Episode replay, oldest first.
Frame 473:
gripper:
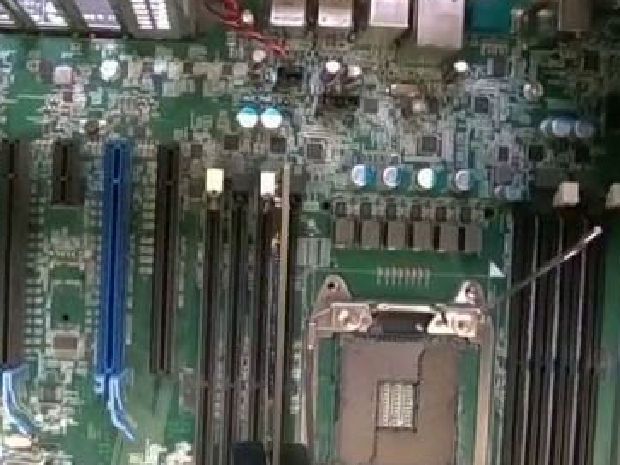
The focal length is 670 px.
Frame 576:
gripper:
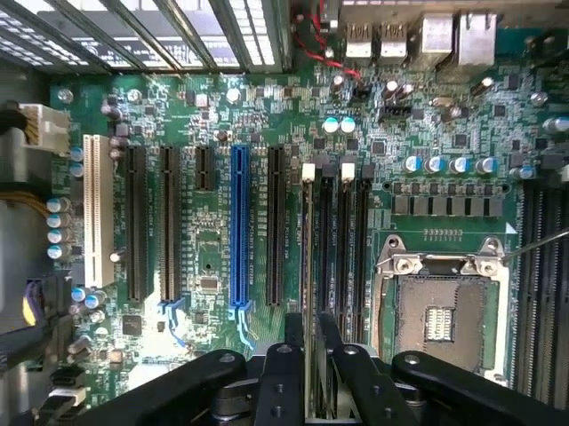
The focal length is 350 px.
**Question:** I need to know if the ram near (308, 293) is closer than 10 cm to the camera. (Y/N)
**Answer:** N.

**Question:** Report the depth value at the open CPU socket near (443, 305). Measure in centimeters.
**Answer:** Approx. 20.0 cm.

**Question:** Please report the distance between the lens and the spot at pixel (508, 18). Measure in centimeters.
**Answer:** Approx. 16.9 cm.

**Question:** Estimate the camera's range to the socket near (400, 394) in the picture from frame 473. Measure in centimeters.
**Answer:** Approx. 27.7 cm.

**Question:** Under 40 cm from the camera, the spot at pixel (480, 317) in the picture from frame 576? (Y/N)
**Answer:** Y.

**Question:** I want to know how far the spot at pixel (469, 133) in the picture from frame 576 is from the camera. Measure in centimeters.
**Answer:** Approx. 19.5 cm.

